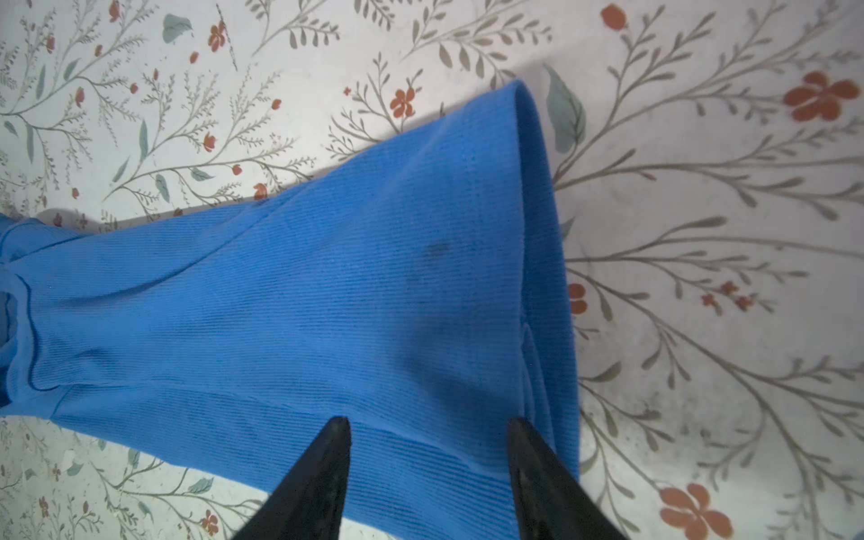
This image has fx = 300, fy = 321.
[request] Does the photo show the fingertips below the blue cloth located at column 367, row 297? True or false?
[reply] true
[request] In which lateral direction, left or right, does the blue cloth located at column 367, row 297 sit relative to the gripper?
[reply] left
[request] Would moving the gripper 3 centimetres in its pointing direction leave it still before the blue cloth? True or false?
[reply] true
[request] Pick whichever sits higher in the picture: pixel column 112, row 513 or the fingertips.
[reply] the fingertips
